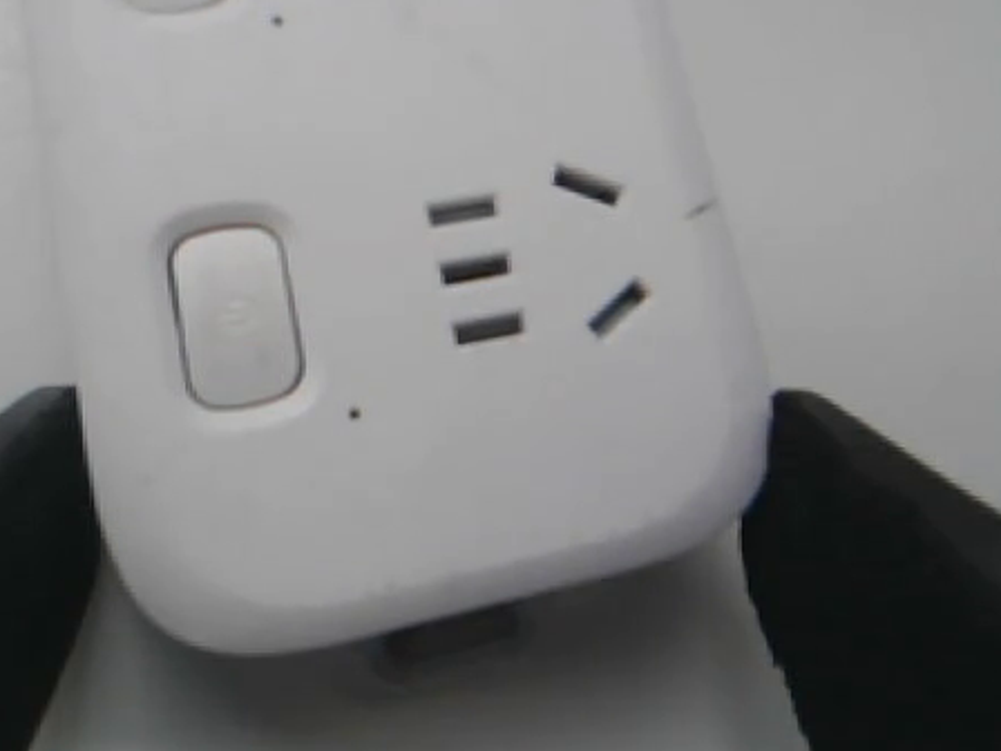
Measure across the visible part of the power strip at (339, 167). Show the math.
True span ≈ 6.0 cm
Edges: (72, 205), (694, 118)
Apparent span = sqrt((694 - 72)^2 + (205 - 118)^2) = 628 px
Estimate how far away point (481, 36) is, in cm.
10.7
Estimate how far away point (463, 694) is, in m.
0.123
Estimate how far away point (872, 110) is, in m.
0.155
